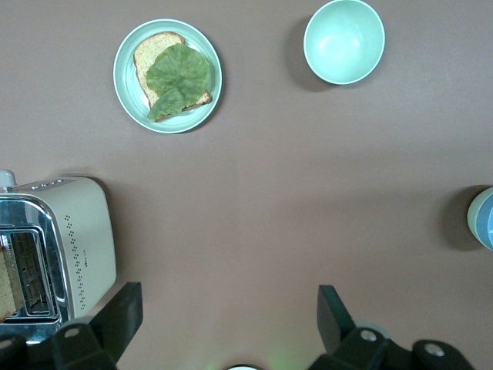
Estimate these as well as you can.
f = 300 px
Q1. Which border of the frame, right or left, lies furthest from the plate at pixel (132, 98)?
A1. right

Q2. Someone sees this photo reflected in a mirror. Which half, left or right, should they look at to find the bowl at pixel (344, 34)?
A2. left

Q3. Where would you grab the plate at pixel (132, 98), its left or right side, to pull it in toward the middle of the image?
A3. right

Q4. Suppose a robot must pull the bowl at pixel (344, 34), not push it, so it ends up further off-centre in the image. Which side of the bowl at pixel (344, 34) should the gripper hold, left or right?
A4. right

